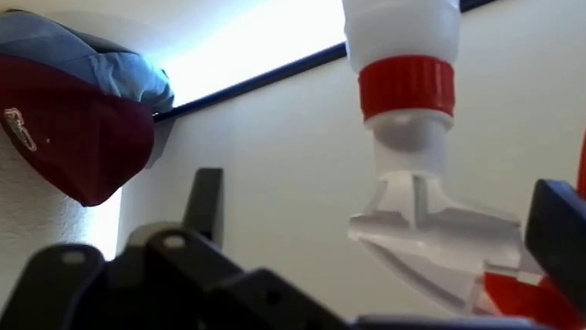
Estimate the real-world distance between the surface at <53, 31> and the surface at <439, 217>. Approximately 57 centimeters.
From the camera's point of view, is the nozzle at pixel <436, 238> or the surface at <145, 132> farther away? The surface at <145, 132> is the farther one.
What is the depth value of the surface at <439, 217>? The surface at <439, 217> sits about 19 centimeters away.
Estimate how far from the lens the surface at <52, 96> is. I'd estimate 65 centimeters.
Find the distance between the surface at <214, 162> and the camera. Its depth is about 71 centimeters.
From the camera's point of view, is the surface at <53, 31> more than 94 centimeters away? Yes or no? no
